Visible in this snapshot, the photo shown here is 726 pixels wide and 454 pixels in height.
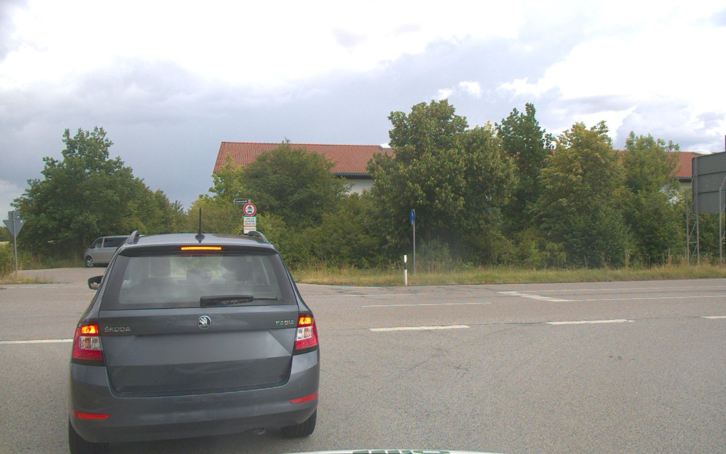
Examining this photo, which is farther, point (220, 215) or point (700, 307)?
point (220, 215)

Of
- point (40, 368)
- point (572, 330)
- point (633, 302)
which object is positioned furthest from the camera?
point (633, 302)

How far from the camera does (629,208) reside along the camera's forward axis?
3205 centimetres

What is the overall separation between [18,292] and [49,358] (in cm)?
1483

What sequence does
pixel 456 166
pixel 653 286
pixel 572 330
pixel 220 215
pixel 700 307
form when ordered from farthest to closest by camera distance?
pixel 220 215, pixel 456 166, pixel 653 286, pixel 700 307, pixel 572 330

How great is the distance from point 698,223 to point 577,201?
23.3 feet

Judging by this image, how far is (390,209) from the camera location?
1164 inches

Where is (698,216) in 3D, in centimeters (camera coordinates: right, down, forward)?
(1756, -33, 3246)

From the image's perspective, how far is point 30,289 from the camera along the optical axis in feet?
69.9

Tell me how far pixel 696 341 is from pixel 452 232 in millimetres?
24081

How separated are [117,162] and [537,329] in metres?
40.4

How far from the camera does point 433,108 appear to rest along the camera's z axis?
3059cm

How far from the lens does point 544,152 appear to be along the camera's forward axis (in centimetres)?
3927

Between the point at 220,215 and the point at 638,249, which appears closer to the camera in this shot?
the point at 638,249

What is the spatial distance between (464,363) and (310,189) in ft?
92.0

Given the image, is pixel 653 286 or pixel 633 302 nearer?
pixel 633 302

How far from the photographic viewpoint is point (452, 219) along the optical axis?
30.2 meters

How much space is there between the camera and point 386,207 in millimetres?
31819

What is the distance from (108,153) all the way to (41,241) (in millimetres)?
7236

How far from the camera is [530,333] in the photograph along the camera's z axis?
910cm

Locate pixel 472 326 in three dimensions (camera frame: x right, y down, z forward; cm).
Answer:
(167, 158, 980)

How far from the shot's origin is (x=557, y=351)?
7.75 m

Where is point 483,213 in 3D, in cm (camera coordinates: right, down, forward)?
(570, -44, 3043)
